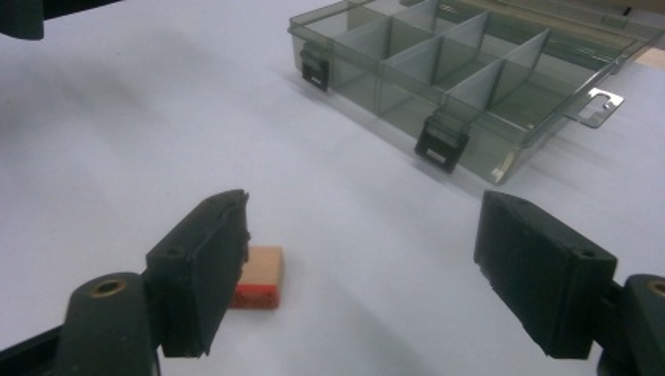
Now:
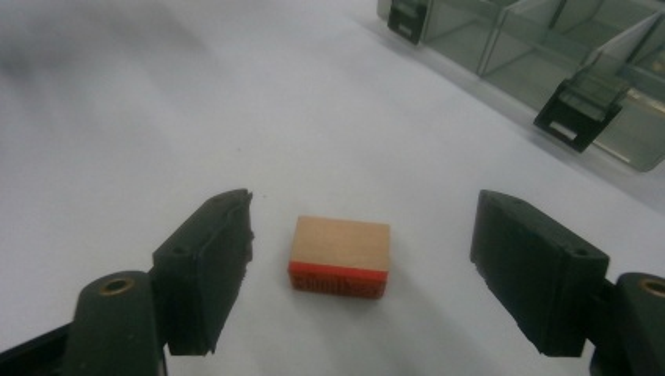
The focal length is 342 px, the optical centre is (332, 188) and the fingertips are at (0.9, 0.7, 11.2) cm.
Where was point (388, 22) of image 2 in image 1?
[302, 74]
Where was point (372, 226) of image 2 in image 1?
[266, 248]
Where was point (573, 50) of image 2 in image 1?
[433, 93]
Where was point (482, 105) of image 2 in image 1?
[379, 140]
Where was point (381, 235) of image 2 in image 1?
[274, 256]
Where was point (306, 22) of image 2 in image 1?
[234, 77]
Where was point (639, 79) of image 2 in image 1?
[476, 114]
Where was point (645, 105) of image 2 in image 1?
[483, 134]
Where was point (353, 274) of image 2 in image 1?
[247, 289]
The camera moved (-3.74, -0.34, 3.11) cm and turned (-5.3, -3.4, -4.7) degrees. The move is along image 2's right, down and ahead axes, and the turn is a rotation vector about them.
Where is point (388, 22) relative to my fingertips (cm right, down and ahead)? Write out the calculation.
Match in image 1: (302, 74)
Lens distortion: small
Corrected for the turn = (302, 74) rotated by (5.3, 3.4, 4.7) degrees = (333, 37)
Disparity in x = 333 − 388 = -55 px
Pixels from centre = 333 − 332 = 1 px
Depth = (focal length × move right − pixels from centre × move ahead) ÷ disparity = (342 × (-3.74) − 1 × 3.11) ÷ (-55) = (-1279.08 − 3.11) ÷ (-55) = -1282.19 ÷ (-55) = 23.3 cm
Right of the camera = (x − centre x) × depth ÷ focal length = (388 − 332) × 23.3 ÷ 342 = 3.8 cm
Down from the camera = (y − centre y) × depth ÷ focal length = (22 − 188) × 23.3 ÷ 342 = -11.3 cm
Offset = (right, down, depth) − fingertips = (3.8, -11.3, 23.3) − (0.9, 0.7, 11.2) = (2.9, -12.0, 12.1) cm
Is that point where the fingertips would close? no
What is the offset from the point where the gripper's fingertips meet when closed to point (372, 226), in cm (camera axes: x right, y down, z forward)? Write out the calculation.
Match in image 1: (266, 248)
Lens distortion: small
Corrected for the turn = (266, 248) rotated by (5.3, 3.4, 4.7) degrees = (284, 211)
Disparity in x = 284 − 372 = -88 px
Pixels from centre = 284 − 332 = -48 px
Depth = (focal length × move right − pixels from centre × move ahead) ÷ disparity = (342 × (-3.74) − (-48) × 3.11) ÷ (-88) = (-1279.08 − (-149.28)) ÷ (-88) = -1129.8 ÷ (-88) = 12.8 cm
Right of the camera = (x − centre x) × depth ÷ focal length = (372 − 332) × 12.8 ÷ 342 = 1.5 cm
Down from the camera = (y − centre y) × depth ÷ focal length = (226 − 188) × 12.8 ÷ 342 = 1.4 cm
Offset = (right, down, depth) − fingertips = (1.5, 1.4, 12.8) − (0.9, 0.7, 11.2) = (0.6, 0.7, 1.6) cm
Is that point where the fingertips would close? maybe
